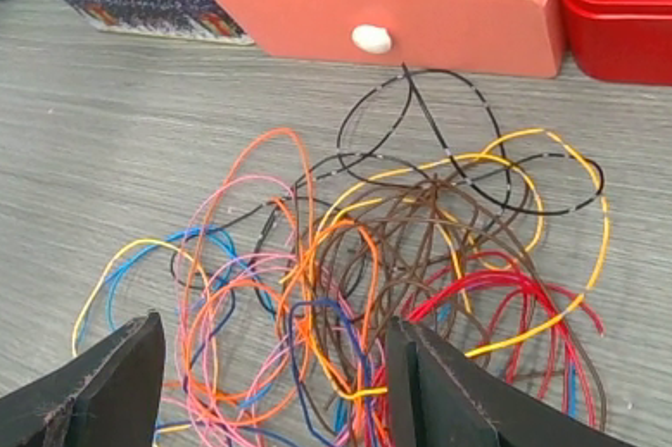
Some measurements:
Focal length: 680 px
[INFO] jaw tip to the red tray seen at column 655, row 9 distance: 9 in
[INFO] approach-axis distance from the jaw tips to the orange bin seen at column 386, row 4: 9 in
[INFO] end effector lateral offset to the orange bin seen at column 386, row 4: right: 2 in
